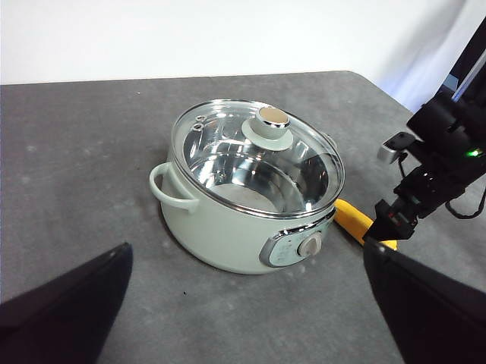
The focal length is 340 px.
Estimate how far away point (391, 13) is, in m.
1.120
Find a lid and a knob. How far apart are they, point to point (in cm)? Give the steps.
Lid: pixel (255, 176), depth ≈ 59.4 cm
Knob: pixel (309, 246), depth ≈ 43.2 cm
Difference across the image ≈ 11.2 cm
Depth difference = 59.4 - 43.2 = 16.2 cm
Straight-line distance = sqrt(difference across the image^2 + depth difference^2) = sqrt(11.2^2 + 16.2^2) = 19.7 cm
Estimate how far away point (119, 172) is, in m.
0.563
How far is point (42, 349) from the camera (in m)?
0.082
